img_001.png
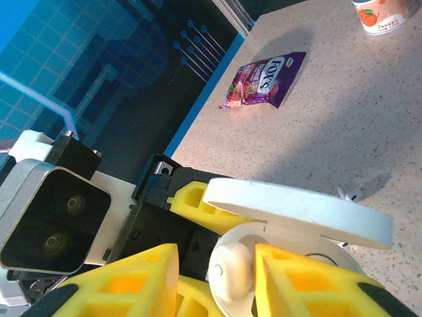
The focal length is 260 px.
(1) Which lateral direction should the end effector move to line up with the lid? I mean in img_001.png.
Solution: right
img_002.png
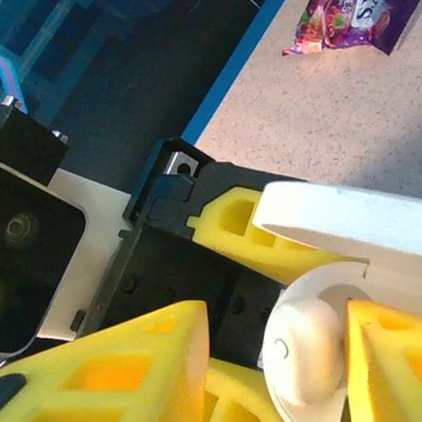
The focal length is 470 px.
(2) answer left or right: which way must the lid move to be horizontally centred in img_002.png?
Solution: left
